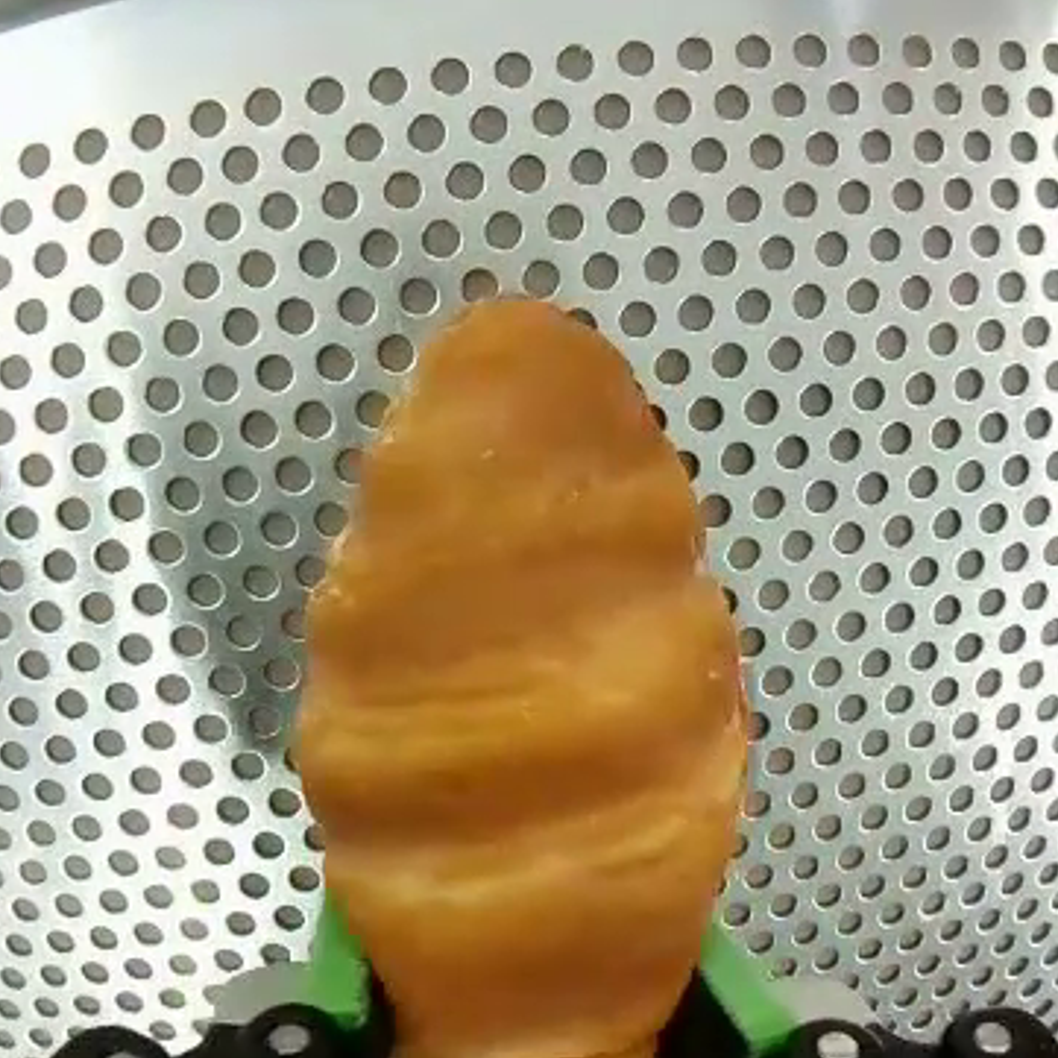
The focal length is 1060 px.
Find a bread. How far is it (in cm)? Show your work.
Position in the image: (523, 751)
Edges: (298, 738), (739, 782)
Span in pixels = sqrt((739 - 298)**2 + (782 - 738)**2) = 443 px
Physical span ~ 4.9 cm
Distance = focal length * physical span / span in pixels = 1060 * 4.9 / 443 = 11.7 cm
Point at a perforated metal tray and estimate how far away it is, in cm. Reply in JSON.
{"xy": [7, 306], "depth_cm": 12.9}
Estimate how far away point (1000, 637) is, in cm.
15.9
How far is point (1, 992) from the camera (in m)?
0.16
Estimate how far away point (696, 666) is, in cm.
11.2
